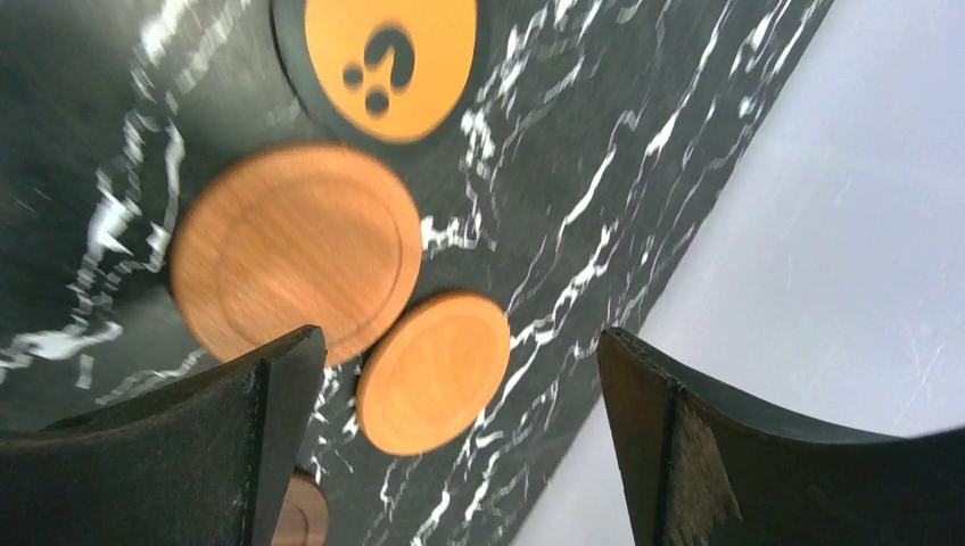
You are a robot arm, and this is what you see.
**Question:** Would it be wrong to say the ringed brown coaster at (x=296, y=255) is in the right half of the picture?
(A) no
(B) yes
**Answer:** B

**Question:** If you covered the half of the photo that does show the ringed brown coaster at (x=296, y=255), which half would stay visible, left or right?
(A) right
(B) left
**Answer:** A

